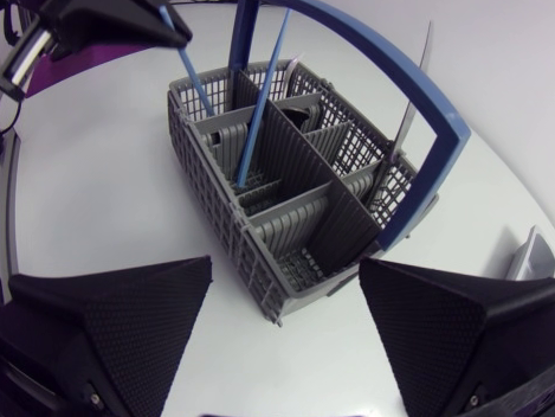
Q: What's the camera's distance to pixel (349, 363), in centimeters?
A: Approximately 22.2 cm.
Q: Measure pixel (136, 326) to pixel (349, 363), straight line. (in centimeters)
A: Approximately 22.9 cm.
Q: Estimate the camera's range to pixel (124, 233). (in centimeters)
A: Approximately 25.8 cm.
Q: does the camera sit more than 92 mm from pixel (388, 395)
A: Yes.
